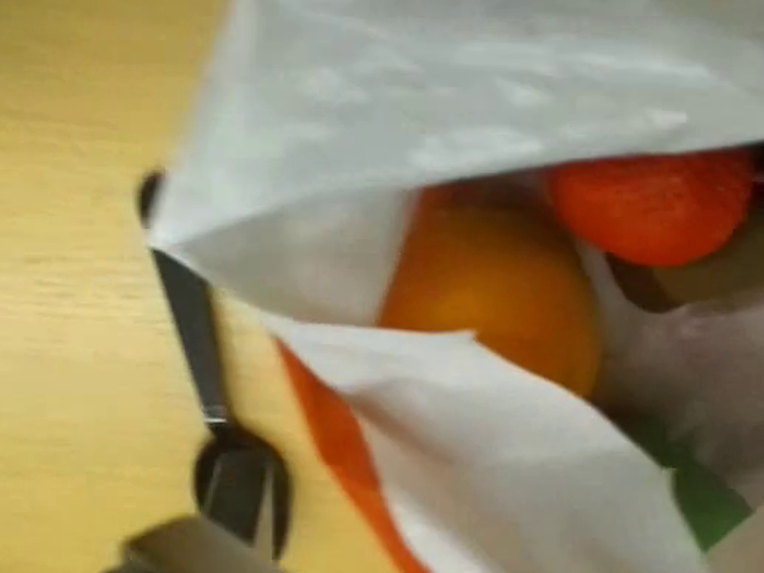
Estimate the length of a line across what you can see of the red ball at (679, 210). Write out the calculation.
Physical size ≈ 4.3 cm
Edge pixels: (559, 218), (748, 206)
Size in pixels = √((748 − 559)² + (218 − 206)²) = 189 px
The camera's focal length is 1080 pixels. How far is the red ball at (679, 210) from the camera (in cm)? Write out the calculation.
Depth = focal length × physical size / size in pixels = 1080 × 4.3 / 189 = 24.6 cm
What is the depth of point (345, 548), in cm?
42.6
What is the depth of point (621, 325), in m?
0.345
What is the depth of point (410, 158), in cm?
16.9
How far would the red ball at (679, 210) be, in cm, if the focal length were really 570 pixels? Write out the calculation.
Depth = focal length × physical size / size in pixels = 570 × 4.3 / 189 = 13.0 cm
